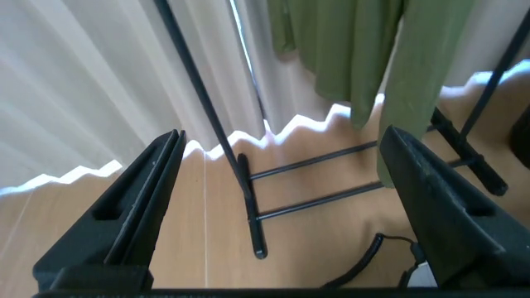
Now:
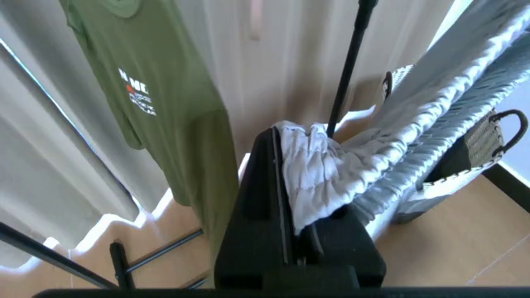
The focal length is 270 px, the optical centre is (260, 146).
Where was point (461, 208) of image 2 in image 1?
out of view
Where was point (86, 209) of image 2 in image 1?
[224, 118]
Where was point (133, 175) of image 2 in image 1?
[272, 85]
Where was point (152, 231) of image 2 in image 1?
[274, 153]
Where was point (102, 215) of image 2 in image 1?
[233, 131]
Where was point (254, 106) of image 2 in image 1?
hidden
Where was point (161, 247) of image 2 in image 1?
[281, 167]
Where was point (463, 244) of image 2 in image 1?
out of view
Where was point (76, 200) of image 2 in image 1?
[219, 106]
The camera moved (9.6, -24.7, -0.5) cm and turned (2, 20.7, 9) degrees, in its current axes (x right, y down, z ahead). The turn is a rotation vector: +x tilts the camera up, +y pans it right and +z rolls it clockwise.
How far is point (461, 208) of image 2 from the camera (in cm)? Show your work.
Same point in image 1: out of view, so can't triangulate
Depth by eye ~ 107.2 cm
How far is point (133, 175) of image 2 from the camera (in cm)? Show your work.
Same point in image 1: (272, 85)
Lens distortion: small
With the camera's turn undone = (272, 85) rotated by (-2, -20.7, -9) degrees = (162, 98)
Parallax in y = 98 - 175 = -77 px
Pixels from centre = 98 - 146 = -48 px
Depth = (focal length * move down - pixels from centre * move ahead) / parallax = (270 * (-24.7) - (-48) * (-0.5)) / (-77) = (-6669 - 24) / (-77) = -6693 / (-77) = 86.9 cm
